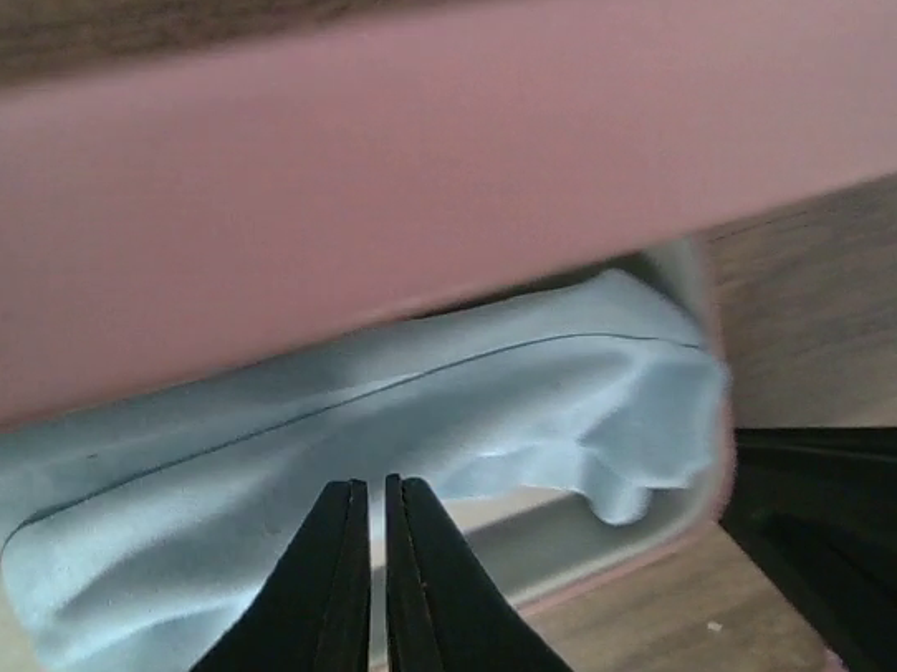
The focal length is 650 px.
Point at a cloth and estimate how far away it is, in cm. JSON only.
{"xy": [141, 515], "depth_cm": 10.4}
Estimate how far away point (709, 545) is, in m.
0.150
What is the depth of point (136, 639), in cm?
10.8
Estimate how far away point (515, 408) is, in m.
0.115
